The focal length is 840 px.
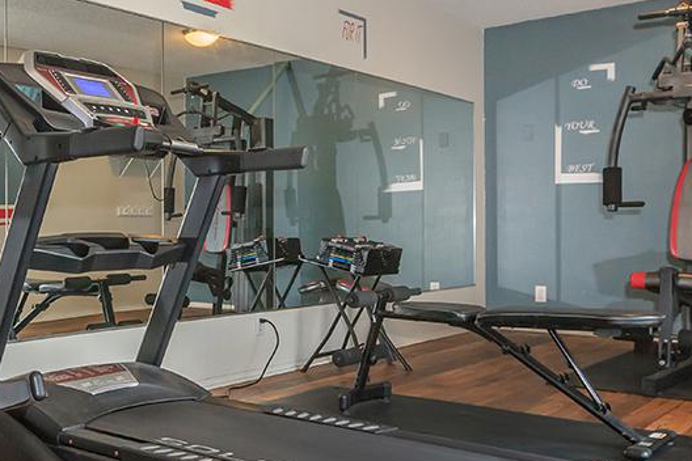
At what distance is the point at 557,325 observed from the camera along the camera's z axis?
3315 mm

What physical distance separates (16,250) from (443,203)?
178 inches

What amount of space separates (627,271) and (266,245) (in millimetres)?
3124

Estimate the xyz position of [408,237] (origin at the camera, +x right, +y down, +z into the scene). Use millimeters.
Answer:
(419, 55, 6210)

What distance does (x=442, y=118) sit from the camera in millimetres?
6712

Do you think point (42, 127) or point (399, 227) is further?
point (399, 227)

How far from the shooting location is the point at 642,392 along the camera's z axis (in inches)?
176

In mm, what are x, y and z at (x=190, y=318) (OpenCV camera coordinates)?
(-809, 459, 4287)

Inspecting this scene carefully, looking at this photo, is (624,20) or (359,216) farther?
(624,20)

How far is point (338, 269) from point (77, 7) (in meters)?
2.10

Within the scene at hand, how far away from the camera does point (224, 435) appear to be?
2490 mm

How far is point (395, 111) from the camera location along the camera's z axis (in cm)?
608

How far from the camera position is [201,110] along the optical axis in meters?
4.40

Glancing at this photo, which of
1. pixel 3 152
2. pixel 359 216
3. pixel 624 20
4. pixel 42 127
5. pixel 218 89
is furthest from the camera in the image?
pixel 624 20

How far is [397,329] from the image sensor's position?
606cm

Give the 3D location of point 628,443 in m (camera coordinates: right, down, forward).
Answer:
(1.02, 0.79, 3.34)

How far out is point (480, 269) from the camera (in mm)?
7187

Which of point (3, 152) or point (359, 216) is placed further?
point (359, 216)

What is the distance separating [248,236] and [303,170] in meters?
0.75

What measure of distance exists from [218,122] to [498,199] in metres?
3.36

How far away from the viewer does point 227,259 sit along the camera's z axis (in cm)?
455

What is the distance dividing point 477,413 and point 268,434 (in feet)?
5.15

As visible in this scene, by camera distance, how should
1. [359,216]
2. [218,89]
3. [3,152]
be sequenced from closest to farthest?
[3,152] → [218,89] → [359,216]
